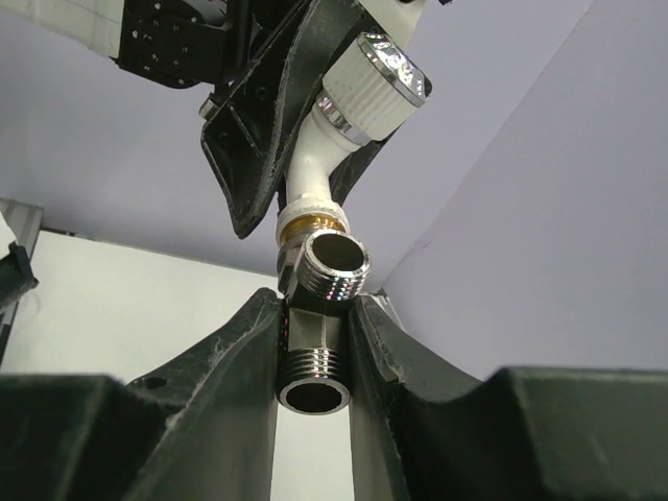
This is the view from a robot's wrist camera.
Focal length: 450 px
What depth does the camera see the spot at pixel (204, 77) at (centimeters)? roughly 29.6 centimeters
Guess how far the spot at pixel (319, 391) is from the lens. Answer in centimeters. roughly 12.1 centimeters
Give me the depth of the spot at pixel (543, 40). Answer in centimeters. roughly 80.2 centimeters
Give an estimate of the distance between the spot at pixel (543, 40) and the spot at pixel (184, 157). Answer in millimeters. roughly 663 millimeters
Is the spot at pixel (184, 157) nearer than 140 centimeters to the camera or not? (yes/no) yes
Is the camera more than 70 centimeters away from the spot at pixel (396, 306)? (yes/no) yes
